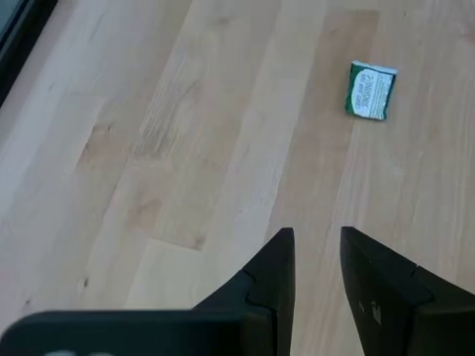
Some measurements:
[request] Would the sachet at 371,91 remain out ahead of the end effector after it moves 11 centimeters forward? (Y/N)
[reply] Y
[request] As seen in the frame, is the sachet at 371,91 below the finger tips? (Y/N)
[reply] N.
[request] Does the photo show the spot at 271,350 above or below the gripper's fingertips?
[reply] The spot at 271,350 appears below the gripper's fingertips in the photo.
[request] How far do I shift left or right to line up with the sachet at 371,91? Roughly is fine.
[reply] Approximately 6 centimeters right.
